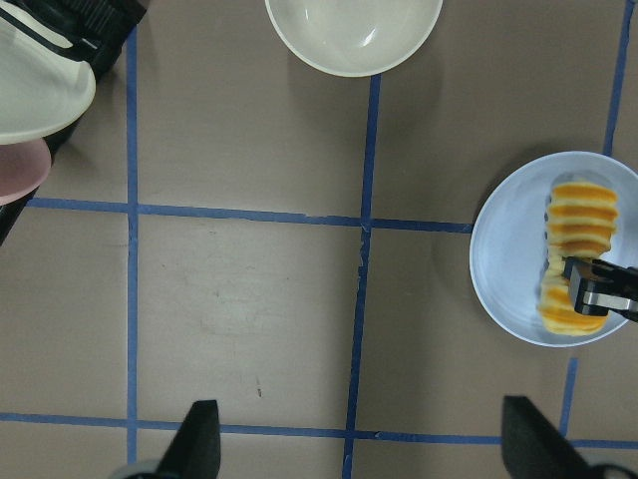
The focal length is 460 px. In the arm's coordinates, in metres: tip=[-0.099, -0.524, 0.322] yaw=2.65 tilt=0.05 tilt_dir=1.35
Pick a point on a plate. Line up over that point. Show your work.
Plate: pixel (508, 251)
Spot straight below the gripper: (329, 247)
Error right in the picture ~ 0.189 m
Error up in the picture ~ -0.006 m
Picture right, in the arm's axes = (cos(yaw), sin(yaw)) = (cos(2.65), sin(2.65)) = (-0.882, 0.472)
Picture up, in the arm's axes = (-sin(yaw), cos(yaw)) = (-0.472, -0.882)
Move = error right * picture right + error up * picture up = 0.189 * (-0.882, 0.472) + (-0.006) * (-0.472, -0.882) = (-0.164, 0.095) m
Goal = tip + move = (-0.099, -0.524) + (-0.164, 0.095) = (-0.263, -0.429) m
Distance to move = sqrt((-0.164)**2 + 0.095**2) = 0.190 m
Already lined up (within 0.02 m)? 0.190 >= 0.02, so no
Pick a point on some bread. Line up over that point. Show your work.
Bread: pixel (581, 209)
Spot straight below the gripper: (329, 247)
Error right in the picture ~ 0.244 m
Error up in the picture ~ 0.042 m
Picture right, in the arm's axes = (cos(yaw), sin(yaw)) = (cos(2.65), sin(2.65)) = (-0.882, 0.472)
Picture up, in the arm's axes = (-sin(yaw), cos(yaw)) = (-0.472, -0.882)
Move = error right * picture right + error up * picture up = 0.244 * (-0.882, 0.472) + 0.042 * (-0.472, -0.882) = (-0.235, 0.078) m
Goal = tip + move = (-0.099, -0.524) + (-0.235, 0.078) = (-0.334, -0.446) m
Distance to move = sqrt((-0.235)**2 + 0.078**2) = 0.248 m
Already lined up (within 0.02 m)? 0.248 >= 0.02, so no
